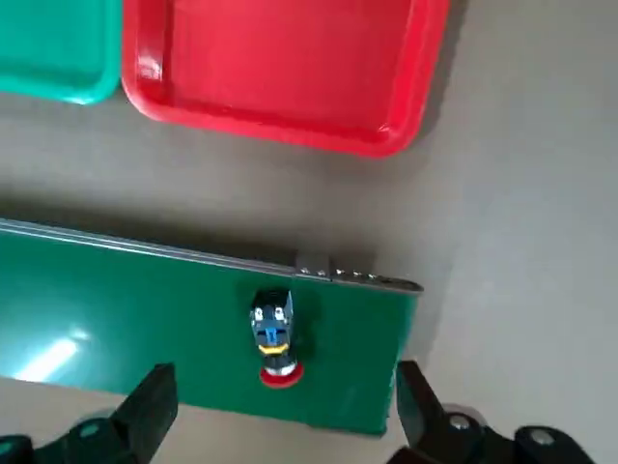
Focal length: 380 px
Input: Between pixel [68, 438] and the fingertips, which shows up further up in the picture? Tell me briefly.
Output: The fingertips are further up in the picture.
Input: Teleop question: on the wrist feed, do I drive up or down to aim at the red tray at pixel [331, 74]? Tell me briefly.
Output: Up, in the image.
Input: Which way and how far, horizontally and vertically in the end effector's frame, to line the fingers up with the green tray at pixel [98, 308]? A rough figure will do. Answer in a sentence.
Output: Shift 0.18 metres left and 0.03 metres down.
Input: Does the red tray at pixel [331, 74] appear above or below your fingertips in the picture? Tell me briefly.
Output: In the picture, the red tray at pixel [331, 74] is above the fingertips.
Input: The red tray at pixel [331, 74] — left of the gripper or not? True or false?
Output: false
